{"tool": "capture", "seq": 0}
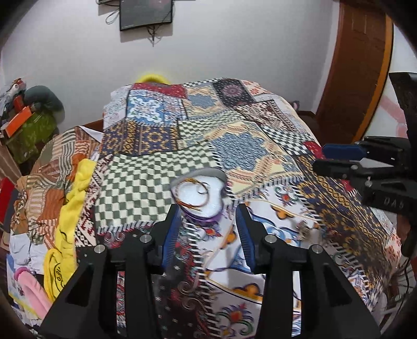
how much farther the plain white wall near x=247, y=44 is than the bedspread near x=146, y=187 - 80.3 centimeters
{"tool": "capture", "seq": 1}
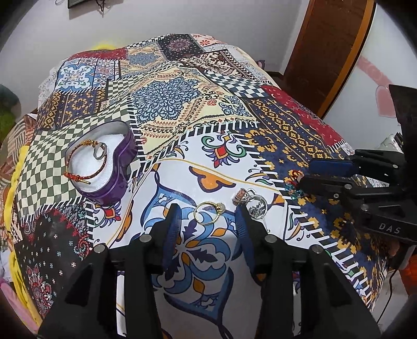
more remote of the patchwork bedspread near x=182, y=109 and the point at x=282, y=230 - the patchwork bedspread near x=182, y=109
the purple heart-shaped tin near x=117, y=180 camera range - 14.6 centimeters
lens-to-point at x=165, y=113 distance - 22.3 centimeters
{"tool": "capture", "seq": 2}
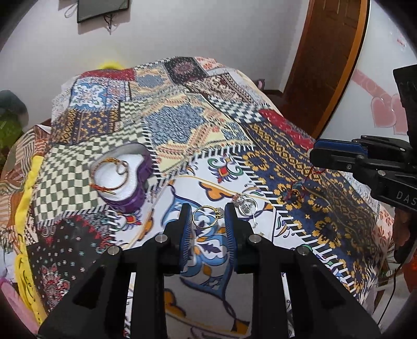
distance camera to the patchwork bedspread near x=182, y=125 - 29.8 centimeters
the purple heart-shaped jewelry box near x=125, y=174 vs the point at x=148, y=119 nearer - the purple heart-shaped jewelry box near x=125, y=174
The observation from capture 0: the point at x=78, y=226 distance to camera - 22.7 centimeters
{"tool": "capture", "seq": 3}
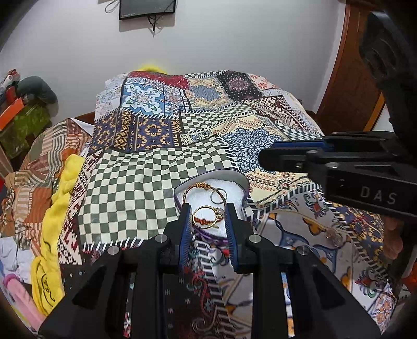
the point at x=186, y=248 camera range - 8.2 centimeters
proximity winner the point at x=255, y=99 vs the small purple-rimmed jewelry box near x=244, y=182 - the small purple-rimmed jewelry box near x=244, y=182
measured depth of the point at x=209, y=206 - 19.7 centimeters
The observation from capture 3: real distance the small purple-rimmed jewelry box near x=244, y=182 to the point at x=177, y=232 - 14.5 centimeters
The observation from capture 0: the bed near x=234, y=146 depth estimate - 37.6 centimeters
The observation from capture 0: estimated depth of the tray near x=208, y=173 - 29.0 centimeters
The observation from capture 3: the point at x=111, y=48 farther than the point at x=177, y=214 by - 55.8 centimeters
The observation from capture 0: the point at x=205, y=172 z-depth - 29.0 centimeters
